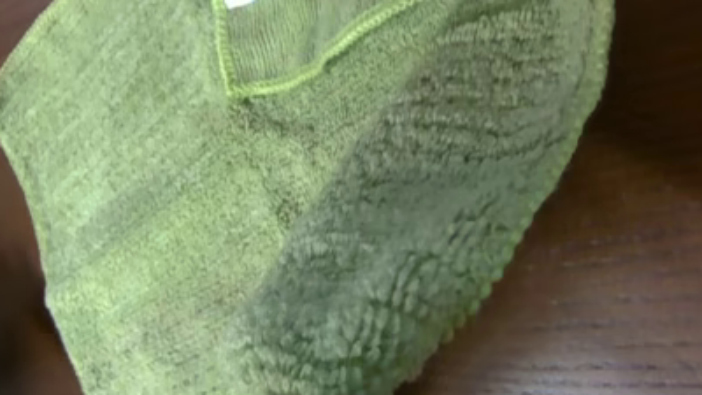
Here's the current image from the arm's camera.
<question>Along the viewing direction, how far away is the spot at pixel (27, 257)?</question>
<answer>Approx. 30.7 cm</answer>
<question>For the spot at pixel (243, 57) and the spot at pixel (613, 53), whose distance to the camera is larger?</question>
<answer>The spot at pixel (243, 57)</answer>
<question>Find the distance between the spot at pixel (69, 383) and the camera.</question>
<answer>Approx. 28.7 cm</answer>
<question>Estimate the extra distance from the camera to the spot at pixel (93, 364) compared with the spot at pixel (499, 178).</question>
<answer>Approx. 16.1 cm</answer>
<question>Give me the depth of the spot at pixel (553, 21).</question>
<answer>Approx. 11.4 cm</answer>
